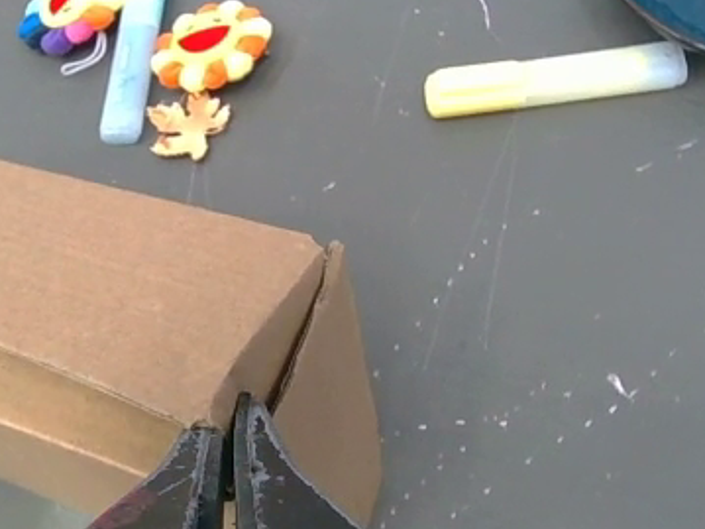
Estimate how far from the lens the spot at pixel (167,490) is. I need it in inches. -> 3.8
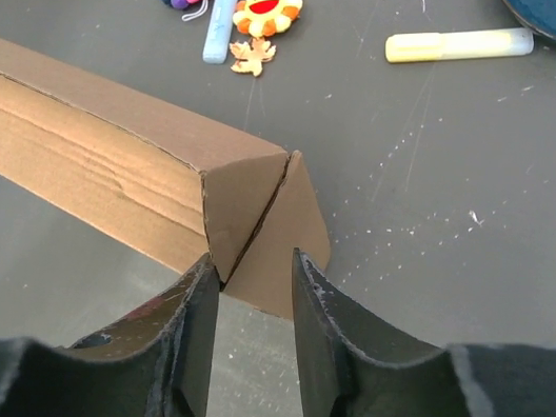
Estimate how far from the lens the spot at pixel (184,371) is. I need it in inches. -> 3.2
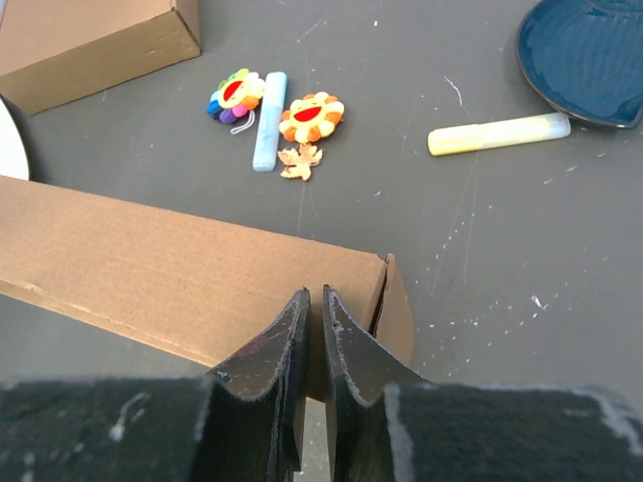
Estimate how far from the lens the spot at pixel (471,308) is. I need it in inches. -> 12.7
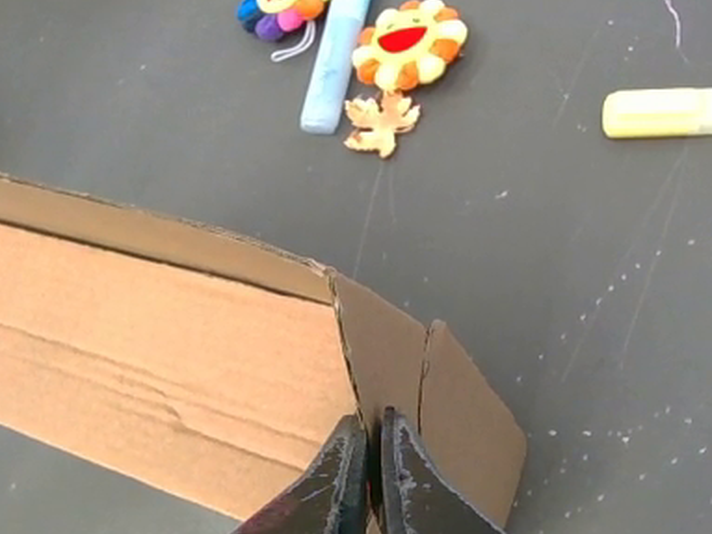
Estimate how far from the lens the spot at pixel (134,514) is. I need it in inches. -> 15.6
